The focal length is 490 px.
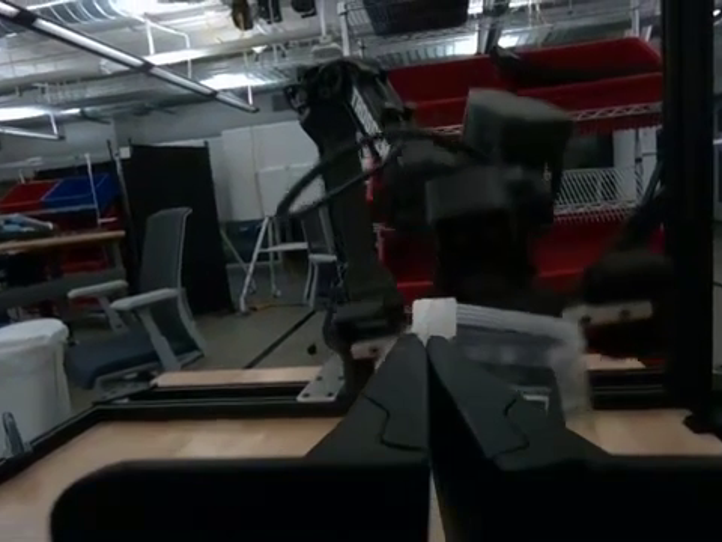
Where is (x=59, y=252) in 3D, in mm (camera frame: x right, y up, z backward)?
(-2302, 142, -3835)

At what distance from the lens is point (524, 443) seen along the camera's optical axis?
6.0 centimetres

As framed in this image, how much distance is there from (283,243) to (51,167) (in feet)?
7.816

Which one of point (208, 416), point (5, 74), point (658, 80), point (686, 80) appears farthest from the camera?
point (5, 74)

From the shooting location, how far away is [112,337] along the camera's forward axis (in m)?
2.200

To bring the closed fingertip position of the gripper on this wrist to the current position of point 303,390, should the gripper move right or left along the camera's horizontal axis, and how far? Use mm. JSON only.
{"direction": "left", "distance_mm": 91}

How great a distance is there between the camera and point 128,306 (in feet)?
5.981

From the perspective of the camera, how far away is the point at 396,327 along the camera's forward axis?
0.977 ft

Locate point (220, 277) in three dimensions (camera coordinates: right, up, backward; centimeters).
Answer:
(-129.2, -6.5, -457.5)

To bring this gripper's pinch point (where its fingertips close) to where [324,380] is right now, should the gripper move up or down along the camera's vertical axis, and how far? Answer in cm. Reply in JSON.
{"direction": "down", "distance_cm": 12.4}

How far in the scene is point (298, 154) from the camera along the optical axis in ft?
15.646

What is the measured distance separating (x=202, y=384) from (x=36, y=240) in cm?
352.5

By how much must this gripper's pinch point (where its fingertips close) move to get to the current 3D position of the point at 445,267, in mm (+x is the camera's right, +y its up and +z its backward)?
(33, 22, -169)

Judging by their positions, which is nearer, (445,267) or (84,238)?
(445,267)

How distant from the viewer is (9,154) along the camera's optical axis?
5.328 metres

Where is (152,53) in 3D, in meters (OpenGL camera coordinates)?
(-1.897, 1.983, -4.546)

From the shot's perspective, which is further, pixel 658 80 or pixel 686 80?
pixel 658 80

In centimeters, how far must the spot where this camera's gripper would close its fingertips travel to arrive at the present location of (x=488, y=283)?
17.2

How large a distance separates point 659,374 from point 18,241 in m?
3.967

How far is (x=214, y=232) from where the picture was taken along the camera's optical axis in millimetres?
4580

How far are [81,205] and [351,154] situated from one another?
463.2 centimetres

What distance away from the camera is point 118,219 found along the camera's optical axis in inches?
170.40

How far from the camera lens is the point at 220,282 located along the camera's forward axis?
4570mm

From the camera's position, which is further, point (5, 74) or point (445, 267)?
point (5, 74)

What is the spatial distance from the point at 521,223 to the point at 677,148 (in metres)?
0.323

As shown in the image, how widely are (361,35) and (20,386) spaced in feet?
6.782

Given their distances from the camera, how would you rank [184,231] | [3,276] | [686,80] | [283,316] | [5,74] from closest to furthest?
[686,80] < [184,231] < [3,276] < [283,316] < [5,74]
